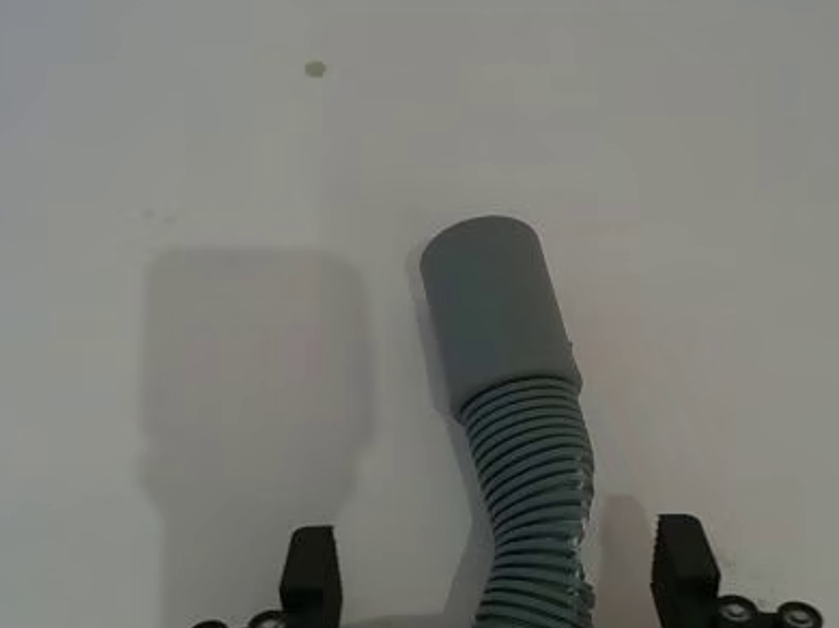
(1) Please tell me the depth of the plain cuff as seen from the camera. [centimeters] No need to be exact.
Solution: 18 cm
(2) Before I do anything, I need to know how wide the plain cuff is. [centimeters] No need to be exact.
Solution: 3 cm
